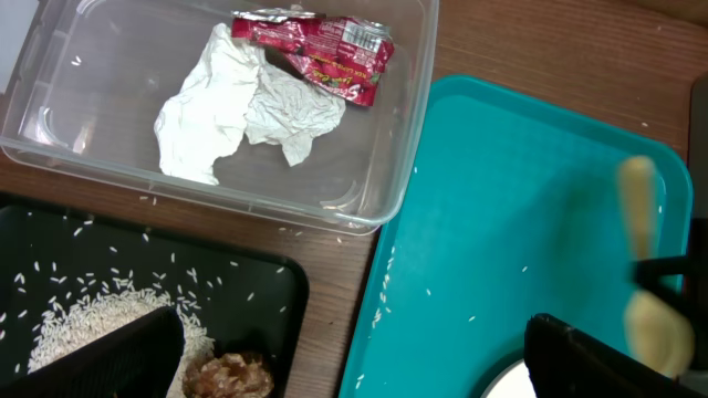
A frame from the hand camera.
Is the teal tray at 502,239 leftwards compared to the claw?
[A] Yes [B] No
[B]
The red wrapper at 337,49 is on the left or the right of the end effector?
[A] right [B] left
[B]
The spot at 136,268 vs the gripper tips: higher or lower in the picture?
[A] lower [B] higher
[B]
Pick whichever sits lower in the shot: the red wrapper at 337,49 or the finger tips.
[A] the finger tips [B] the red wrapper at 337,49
[A]
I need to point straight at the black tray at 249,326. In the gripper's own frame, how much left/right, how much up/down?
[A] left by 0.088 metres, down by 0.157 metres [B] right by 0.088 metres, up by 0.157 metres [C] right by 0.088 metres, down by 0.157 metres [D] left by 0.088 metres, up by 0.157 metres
[A]
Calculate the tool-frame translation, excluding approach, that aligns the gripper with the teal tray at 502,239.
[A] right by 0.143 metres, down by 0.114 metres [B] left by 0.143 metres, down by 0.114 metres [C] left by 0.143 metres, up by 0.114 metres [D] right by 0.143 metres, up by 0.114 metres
[A]
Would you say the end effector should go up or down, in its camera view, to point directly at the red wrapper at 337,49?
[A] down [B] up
[B]
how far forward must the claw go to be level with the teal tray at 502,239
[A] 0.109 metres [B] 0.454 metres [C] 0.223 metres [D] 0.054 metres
[C]
